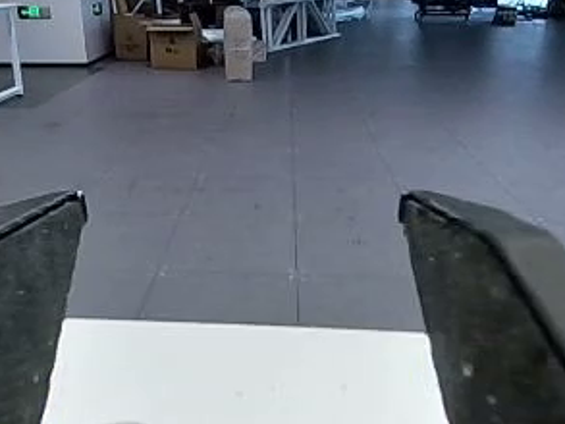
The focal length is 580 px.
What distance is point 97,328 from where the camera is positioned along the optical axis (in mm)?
456

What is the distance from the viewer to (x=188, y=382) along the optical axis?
0.406 meters

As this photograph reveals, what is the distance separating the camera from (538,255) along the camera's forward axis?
70 mm

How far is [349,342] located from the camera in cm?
45.0

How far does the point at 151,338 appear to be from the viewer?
0.448 metres

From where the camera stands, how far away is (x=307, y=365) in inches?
16.78

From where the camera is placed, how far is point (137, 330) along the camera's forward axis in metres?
0.457

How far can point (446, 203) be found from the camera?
87 millimetres
